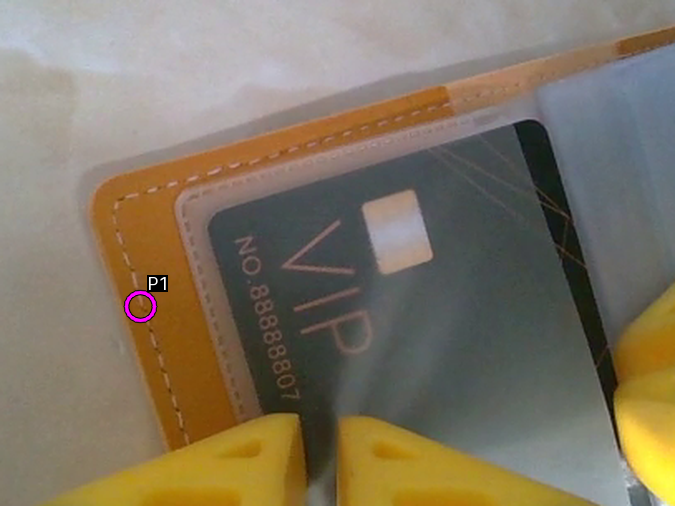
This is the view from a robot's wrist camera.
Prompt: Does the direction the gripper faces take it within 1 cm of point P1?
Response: nope

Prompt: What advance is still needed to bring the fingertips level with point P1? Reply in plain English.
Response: 0.7 cm from the fingertips.

